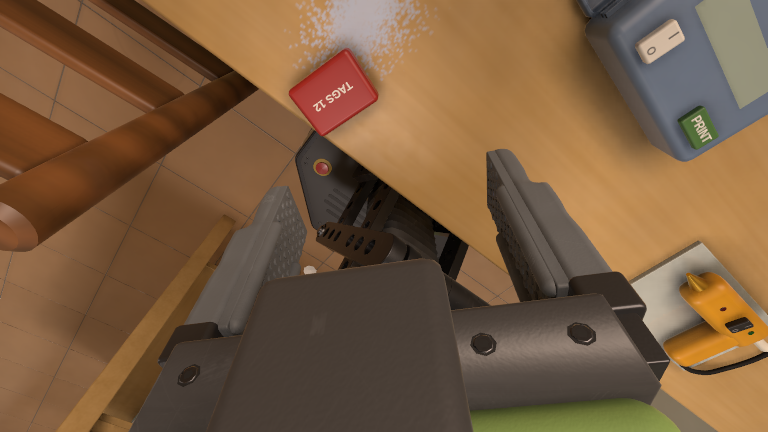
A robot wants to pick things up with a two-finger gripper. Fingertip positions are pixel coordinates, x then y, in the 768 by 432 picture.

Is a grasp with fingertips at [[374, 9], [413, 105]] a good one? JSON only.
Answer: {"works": false, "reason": "misses"}

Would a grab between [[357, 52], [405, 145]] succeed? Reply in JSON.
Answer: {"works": false, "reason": "finger_hits_object"}

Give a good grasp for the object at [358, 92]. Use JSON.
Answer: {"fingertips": [[309, 54], [359, 125]]}

